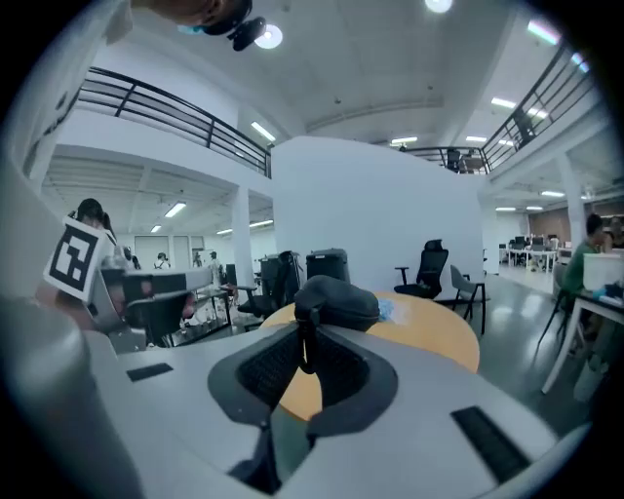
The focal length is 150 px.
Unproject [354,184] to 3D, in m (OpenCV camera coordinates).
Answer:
(0.753, -1.133, 2.337)

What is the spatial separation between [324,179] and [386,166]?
1.120 meters

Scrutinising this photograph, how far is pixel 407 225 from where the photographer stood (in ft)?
6.807

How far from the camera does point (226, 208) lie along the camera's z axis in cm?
361.7

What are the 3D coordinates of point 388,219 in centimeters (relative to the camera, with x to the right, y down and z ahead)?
(125.1, -49.9, 217.0)

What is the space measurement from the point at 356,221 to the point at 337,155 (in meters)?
1.309

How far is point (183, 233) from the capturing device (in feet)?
16.547

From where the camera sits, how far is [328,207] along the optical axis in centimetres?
250.7

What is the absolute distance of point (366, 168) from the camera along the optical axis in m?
2.256

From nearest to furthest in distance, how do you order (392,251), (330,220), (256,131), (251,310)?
(251,310), (392,251), (330,220), (256,131)

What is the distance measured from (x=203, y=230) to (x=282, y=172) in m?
4.539

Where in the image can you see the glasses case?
[337,301]

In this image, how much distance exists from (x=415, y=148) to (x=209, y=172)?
192.43 inches

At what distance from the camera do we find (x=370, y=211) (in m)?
2.267

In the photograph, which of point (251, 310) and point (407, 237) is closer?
point (251, 310)

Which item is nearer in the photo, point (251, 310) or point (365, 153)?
point (251, 310)

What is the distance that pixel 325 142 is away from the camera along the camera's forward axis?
2.498 metres

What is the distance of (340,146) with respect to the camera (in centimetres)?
239.8
